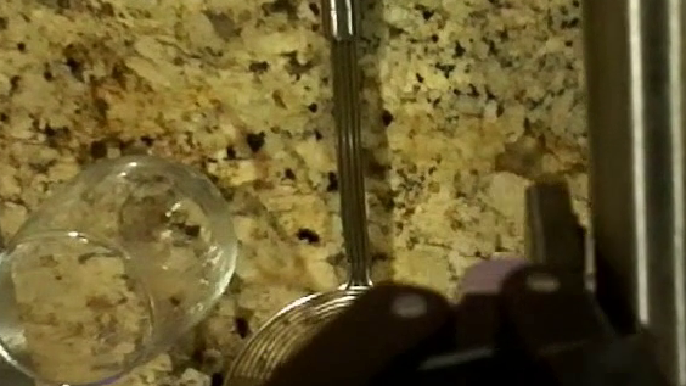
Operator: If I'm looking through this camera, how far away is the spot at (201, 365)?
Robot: 50.2 cm
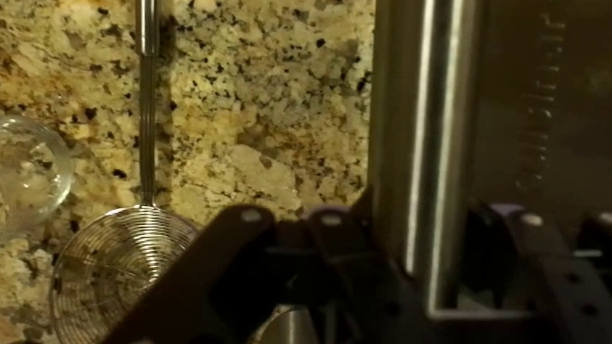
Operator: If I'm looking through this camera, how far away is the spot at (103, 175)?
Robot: 44.4 cm
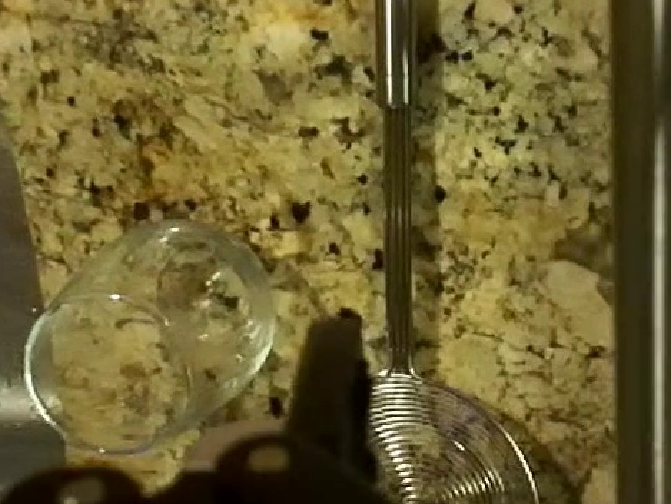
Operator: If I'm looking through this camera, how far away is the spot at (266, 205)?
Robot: 49.6 cm
